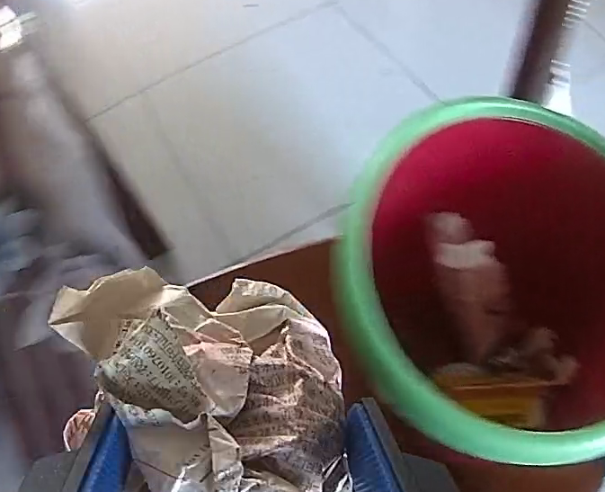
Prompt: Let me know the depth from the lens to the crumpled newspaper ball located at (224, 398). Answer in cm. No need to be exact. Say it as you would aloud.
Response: ten centimetres

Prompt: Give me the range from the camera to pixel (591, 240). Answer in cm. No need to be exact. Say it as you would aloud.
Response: forty-two centimetres

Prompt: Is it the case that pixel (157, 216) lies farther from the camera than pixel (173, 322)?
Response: yes

